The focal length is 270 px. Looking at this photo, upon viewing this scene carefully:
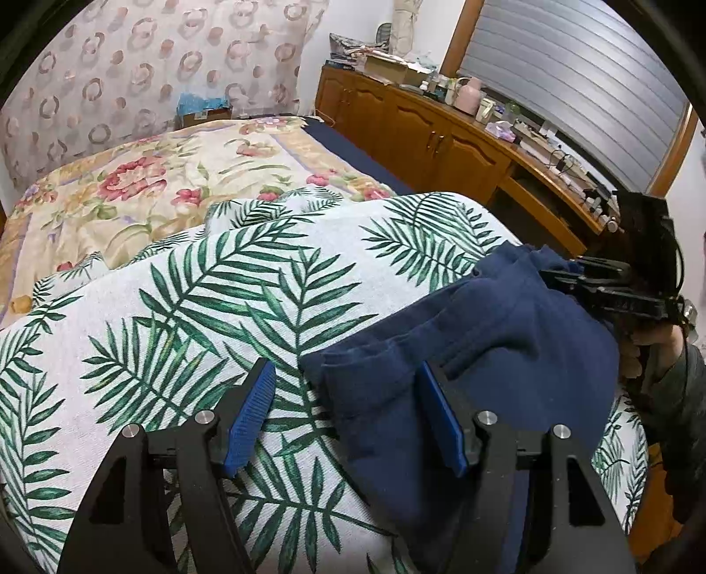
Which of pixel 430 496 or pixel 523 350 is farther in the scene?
pixel 523 350

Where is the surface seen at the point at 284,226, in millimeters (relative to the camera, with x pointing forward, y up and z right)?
(184, 50, -43)

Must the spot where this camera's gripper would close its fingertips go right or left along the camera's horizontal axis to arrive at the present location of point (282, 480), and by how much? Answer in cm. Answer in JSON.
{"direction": "left", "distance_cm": 2.7}

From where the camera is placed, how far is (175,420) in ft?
0.318

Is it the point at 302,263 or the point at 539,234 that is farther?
the point at 539,234

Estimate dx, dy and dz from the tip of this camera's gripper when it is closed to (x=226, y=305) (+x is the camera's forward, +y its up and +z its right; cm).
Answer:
(0.8, 3.0, -6.4)

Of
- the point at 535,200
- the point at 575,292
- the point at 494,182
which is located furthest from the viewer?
the point at 494,182

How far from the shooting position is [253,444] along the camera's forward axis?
0.269ft

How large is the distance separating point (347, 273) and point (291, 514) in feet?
0.455

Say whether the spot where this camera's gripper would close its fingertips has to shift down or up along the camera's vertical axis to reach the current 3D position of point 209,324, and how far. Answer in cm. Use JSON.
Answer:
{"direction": "up", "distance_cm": 2.1}

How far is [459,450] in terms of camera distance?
6.6 centimetres

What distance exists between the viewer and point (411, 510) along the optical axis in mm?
83

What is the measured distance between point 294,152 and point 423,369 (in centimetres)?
90.6

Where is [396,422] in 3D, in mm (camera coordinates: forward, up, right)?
(104, -52, 21)

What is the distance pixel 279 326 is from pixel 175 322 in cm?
5.7

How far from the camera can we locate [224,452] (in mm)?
63

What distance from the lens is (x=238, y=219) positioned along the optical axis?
41.6 cm

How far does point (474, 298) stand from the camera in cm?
13.2

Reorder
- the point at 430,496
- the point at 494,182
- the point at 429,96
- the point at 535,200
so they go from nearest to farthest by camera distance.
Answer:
the point at 430,496 < the point at 535,200 < the point at 494,182 < the point at 429,96

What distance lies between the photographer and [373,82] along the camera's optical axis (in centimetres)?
122.8

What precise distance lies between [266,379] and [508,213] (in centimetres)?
146.8

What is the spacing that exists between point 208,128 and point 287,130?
337 millimetres

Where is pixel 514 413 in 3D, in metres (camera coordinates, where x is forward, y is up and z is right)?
(0.098, -0.052, 0.076)

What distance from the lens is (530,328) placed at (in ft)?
0.401

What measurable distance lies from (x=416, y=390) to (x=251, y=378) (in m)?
0.069

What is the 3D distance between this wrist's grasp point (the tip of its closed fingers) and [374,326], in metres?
0.027
